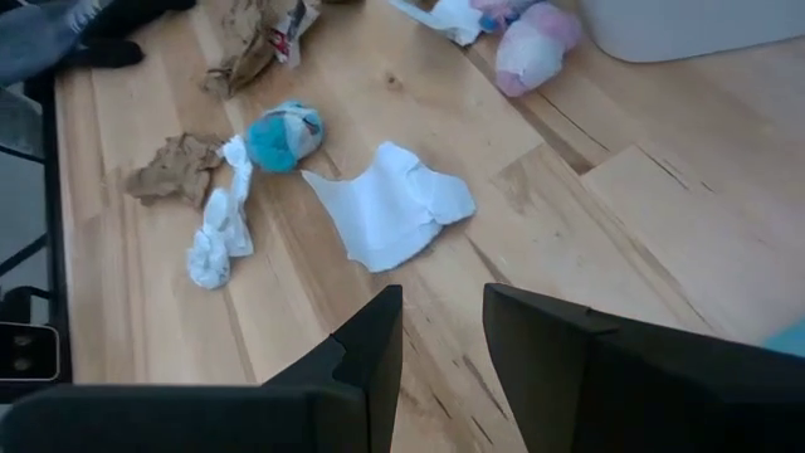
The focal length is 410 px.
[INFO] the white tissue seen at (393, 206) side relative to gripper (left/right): Left
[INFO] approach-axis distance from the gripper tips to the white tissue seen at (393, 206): 14 cm
